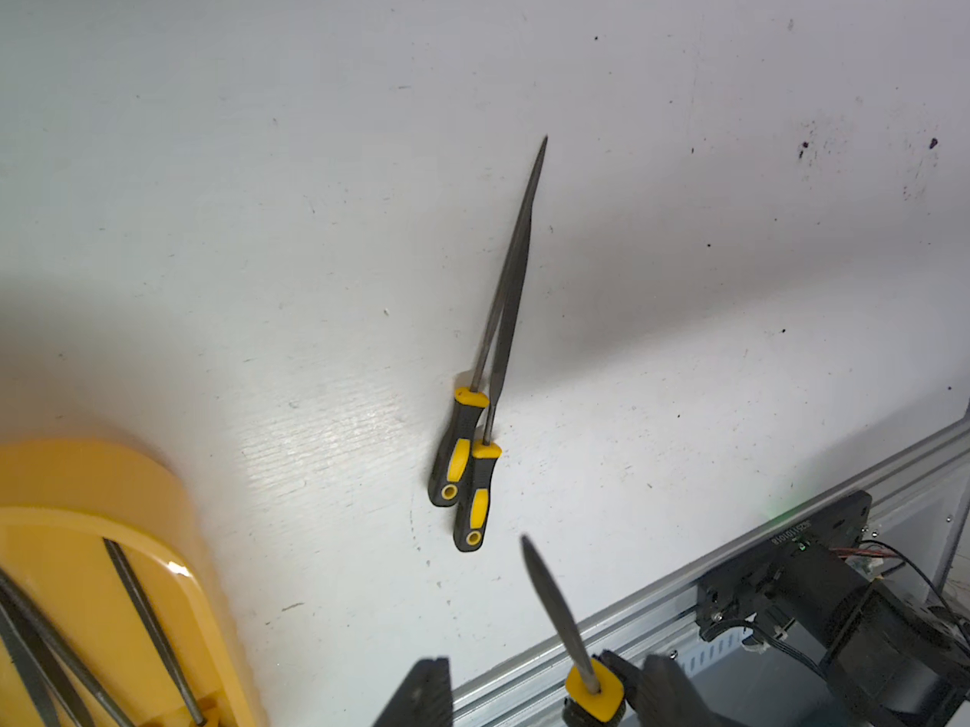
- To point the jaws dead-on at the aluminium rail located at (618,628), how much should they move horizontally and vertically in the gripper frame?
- The gripper should go 5.4 centimeters to the right and 25.2 centimeters down.
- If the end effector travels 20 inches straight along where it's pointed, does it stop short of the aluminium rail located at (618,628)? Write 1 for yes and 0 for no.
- 0
